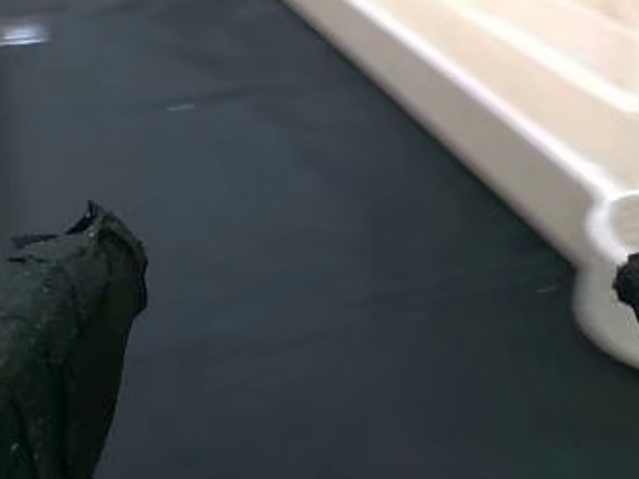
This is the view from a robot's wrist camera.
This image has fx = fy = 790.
What's the additional depth of the spot at (95, 152) compared with the spot at (534, 451)?
a. 30cm b. 16cm
b.
Does the spot at (264, 27) appear closer to the camera than the spot at (108, 314) in this picture?
a. No b. Yes
a.
Now find how far the spot at (264, 27) is from the spot at (108, 226).
a. 47cm b. 72cm
a.
Measure the spot at (95, 152) to the spot at (185, 170), straight line.
a. 2cm b. 5cm c. 1cm
b.
Measure the spot at (534, 451) to the spot at (37, 266), straight line.
a. 33cm b. 18cm
b.
